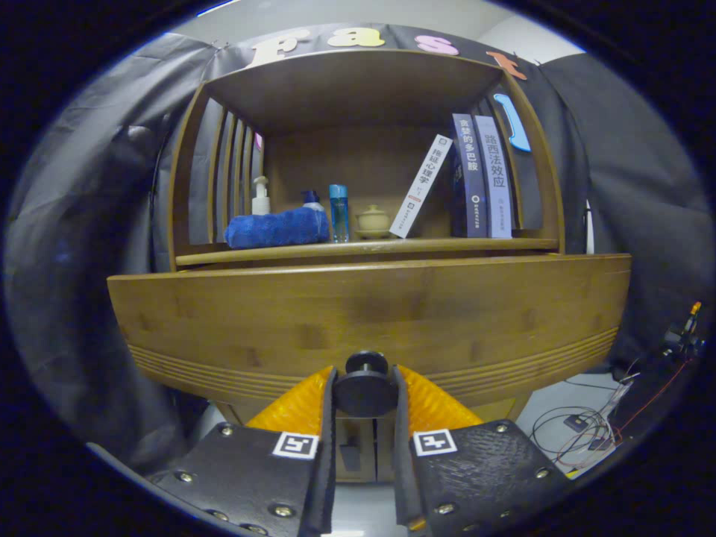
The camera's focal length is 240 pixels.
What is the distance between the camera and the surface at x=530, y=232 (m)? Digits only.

0.31

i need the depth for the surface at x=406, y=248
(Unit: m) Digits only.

0.26

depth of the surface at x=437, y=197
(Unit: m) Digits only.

0.59

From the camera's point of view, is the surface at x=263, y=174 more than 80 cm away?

nope

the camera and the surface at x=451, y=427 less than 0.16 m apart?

yep

